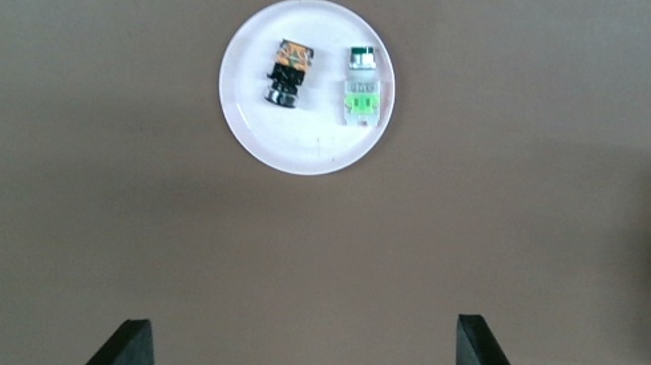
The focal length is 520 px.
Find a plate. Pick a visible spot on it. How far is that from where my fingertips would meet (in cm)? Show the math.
Where the fingertips would meet: pixel (307, 329), depth ≈ 16.4 cm
Plate: pixel (310, 149), depth ≈ 56.7 cm
Ahead = object depth - fingertip depth = 56.7 - 16.4 = 40.3 cm
Right of the fingertips ≈ -2.3 cm
Down from the fingertips ≈ -4.6 cm
Distance = sqrt(ahead^2 + right^2 + down^2) = sqrt(40.3^2 + (-2.3)^2 + (-4.6)^2) = 40.6 cm
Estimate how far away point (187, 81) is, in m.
0.558
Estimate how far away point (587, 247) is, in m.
0.576
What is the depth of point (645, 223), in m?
0.569
